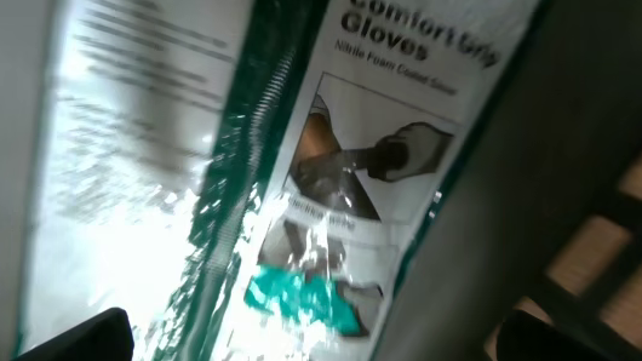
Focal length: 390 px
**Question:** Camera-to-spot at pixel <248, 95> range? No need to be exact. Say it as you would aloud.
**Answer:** One hundred twenty-three millimetres

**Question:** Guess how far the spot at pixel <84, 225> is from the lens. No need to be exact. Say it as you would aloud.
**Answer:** One hundred thirty-six millimetres

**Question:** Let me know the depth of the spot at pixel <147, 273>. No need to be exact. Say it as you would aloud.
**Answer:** One hundred thirty-eight millimetres

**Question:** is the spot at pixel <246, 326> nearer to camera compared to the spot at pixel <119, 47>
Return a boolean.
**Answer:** False

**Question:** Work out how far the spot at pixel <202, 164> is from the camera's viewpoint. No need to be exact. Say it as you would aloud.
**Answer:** One hundred twenty-nine millimetres

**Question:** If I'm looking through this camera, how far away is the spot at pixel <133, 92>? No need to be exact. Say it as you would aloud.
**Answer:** One hundred twenty-three millimetres

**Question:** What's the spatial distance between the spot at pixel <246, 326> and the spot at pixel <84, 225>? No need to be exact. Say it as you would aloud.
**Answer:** Sixty-eight millimetres

